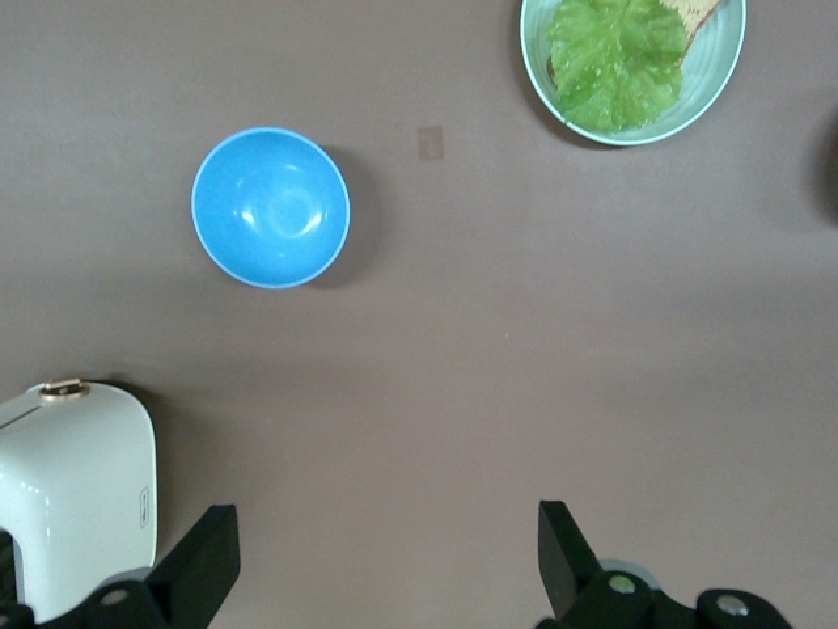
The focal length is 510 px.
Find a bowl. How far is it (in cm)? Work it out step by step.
Location: (269, 190)
Endpoints: (270, 127), (270, 287)
Span in the image = 287 − 127 = 160 px
True span ≈ 13.5 cm
Distance from the camera = focal length × true span ÷ span in the image = 510 × 13.5 ÷ 160 = 43.0 cm
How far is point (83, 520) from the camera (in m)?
0.412
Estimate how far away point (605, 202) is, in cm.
49.3
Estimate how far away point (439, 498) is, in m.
0.552
